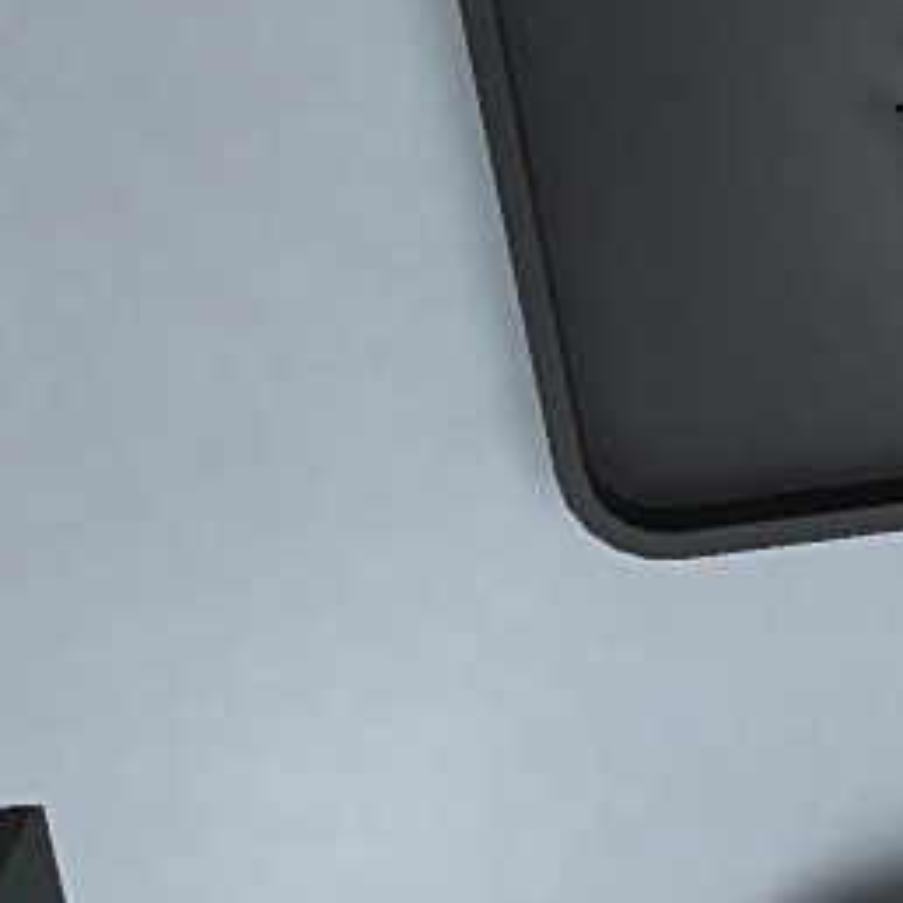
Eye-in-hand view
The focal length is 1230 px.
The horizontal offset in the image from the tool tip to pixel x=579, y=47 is 0.7 inches to the right.
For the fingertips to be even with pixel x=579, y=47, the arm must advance 6.4 inches.
